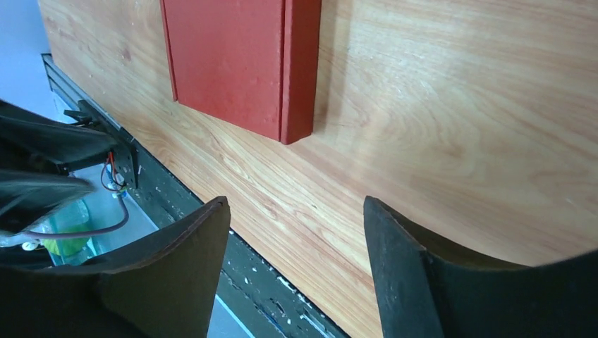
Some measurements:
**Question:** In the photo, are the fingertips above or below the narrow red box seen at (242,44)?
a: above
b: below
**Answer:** b

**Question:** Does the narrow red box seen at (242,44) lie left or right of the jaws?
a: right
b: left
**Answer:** b

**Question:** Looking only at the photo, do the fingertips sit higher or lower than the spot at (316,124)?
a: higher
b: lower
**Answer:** b

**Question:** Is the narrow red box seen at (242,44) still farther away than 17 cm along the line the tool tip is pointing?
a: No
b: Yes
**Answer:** a

